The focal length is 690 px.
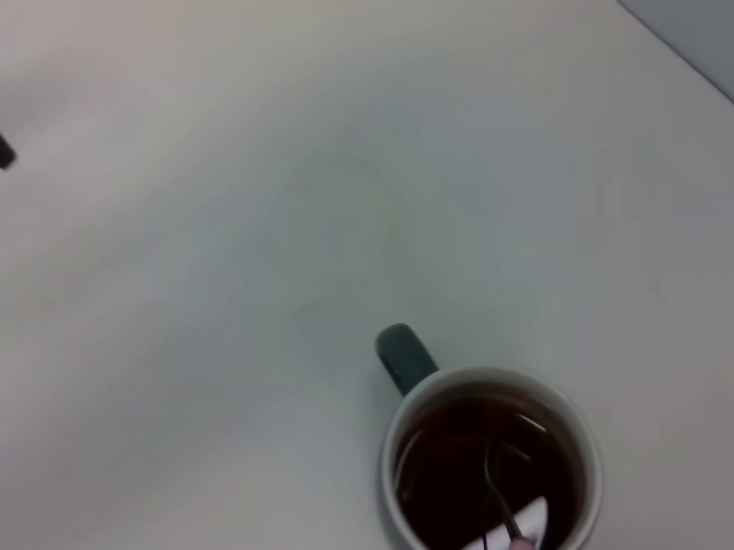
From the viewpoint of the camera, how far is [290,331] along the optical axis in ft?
1.22

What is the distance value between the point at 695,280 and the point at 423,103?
18.3 cm

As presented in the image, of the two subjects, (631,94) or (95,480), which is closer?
(95,480)

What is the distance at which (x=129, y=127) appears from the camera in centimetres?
43.4

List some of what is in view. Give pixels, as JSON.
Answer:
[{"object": "pink spoon", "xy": [506, 516]}]

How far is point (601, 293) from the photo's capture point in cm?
36.4

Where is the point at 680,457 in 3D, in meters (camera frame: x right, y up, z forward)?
(0.143, -0.085, 0.329)

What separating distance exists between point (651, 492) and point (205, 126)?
31.9 centimetres

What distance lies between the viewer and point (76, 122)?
17.30 inches

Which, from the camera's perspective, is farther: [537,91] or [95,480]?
[537,91]

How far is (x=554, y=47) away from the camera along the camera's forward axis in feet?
1.41

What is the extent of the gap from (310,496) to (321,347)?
75 millimetres

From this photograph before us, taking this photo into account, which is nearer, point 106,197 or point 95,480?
point 95,480

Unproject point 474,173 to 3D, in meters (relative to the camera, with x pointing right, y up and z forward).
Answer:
(0.057, 0.059, 0.399)

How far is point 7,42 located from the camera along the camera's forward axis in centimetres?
47.2

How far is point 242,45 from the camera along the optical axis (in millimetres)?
454

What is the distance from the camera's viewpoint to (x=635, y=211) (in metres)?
0.38

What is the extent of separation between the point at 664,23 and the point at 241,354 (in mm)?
312
